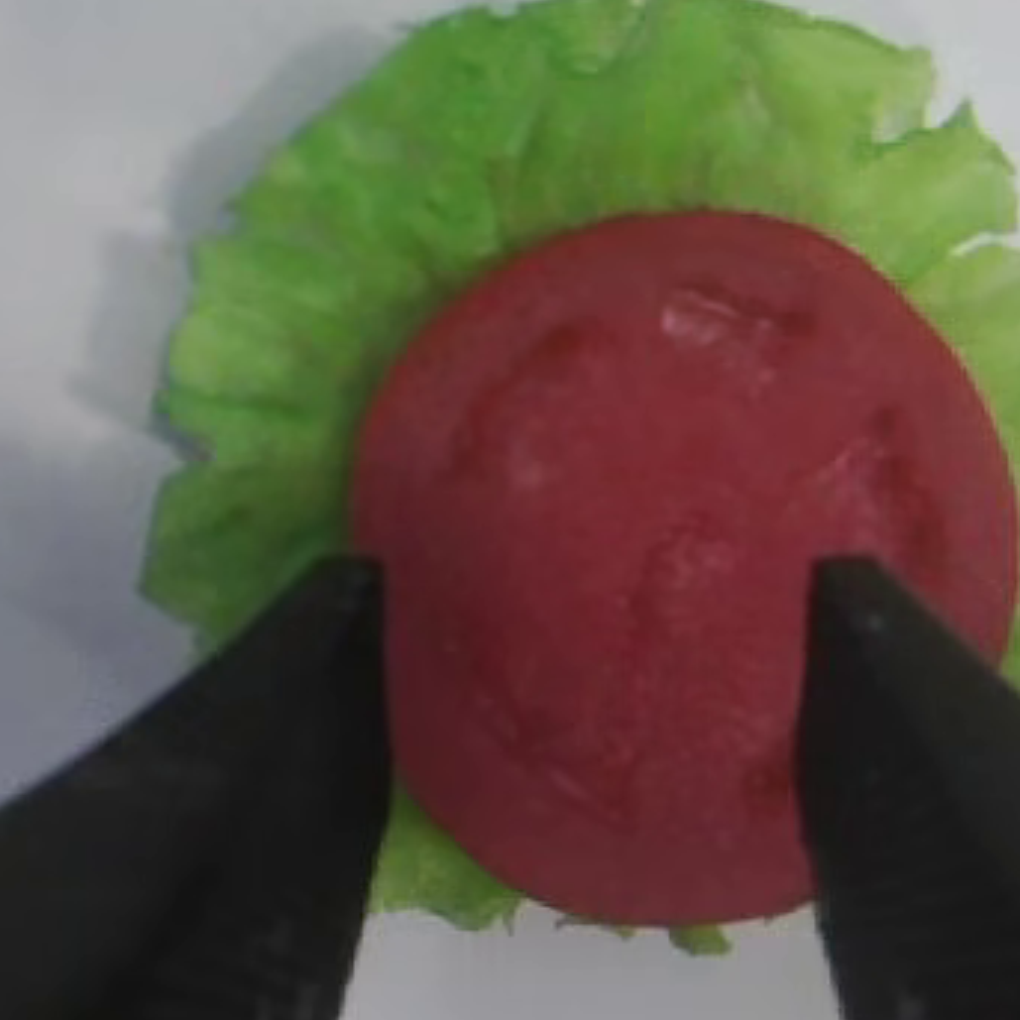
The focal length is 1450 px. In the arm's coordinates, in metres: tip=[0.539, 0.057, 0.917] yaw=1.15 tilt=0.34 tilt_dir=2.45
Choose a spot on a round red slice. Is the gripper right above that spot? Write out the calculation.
Round red slice: at (673, 411)
Where the gripper would land: (574, 598)
Gap right in the picture ≈ 0.011 m
Gap up in the picture ≈ 0.019 m
Picture right, in the arm's axes = (cos(yaw), sin(yaw)) = (cos(1.15), sin(1.15)) = (0.408, 0.913)
Picture up, in the arm's axes = (-sin(yaw), cos(yaw)) = (-0.913, 0.408)
Move = gap right × picture right + gap up × picture up = 0.011 × (0.408, 0.913) + 0.019 × (-0.913, 0.408) = (-0.013, 0.018) m
Goal = tip + move = (0.539, 0.057) + (-0.013, 0.018) = (0.526, 0.075) m
Length of the move = √((-0.013)² + 0.018²) = 0.022 m
Lined up (within 0.02 m)? 0.022 ≥ 0.02, so no
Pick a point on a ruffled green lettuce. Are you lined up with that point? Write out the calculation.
Ruffled green lettuce: at (527, 123)
Where the gripper would land: (574, 598)
Gap right in the picture ≈ -0.004 m
Gap up in the picture ≈ 0.052 m
Picture right, in the arm's axes = (cos(yaw), sin(yaw)) = (cos(1.15), sin(1.15)) = (0.408, 0.913)
Picture up, in the arm's axes = (-sin(yaw), cos(yaw)) = (-0.913, 0.408)
Move = gap right × picture right + gap up × picture up = -0.004 × (0.408, 0.913) + 0.052 × (-0.913, 0.408) = (-0.049, 0.018) m
Goal = tip + move = (0.539, 0.057) + (-0.049, 0.018) = (0.490, 0.075) m
Length of the move = √((-0.049)² + 0.018²) = 0.052 m
Lined up (within 0.02 m)? 0.052 ≥ 0.02, so no
